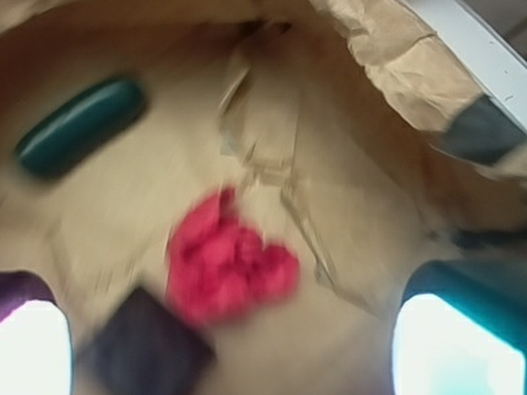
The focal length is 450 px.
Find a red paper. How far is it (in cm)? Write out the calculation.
Location: (223, 269)
Endpoints: (176, 311), (258, 235)
Size in the image = √((258 - 176)² + (311 - 235)²) = 112 px
Actual size ≈ 4.6 cm
Distance = focal length × actual size / size in the image = 450 × 4.6 / 112 = 18.5 cm
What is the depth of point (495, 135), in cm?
13.0
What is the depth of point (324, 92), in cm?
24.1
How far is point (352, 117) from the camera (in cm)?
23.7
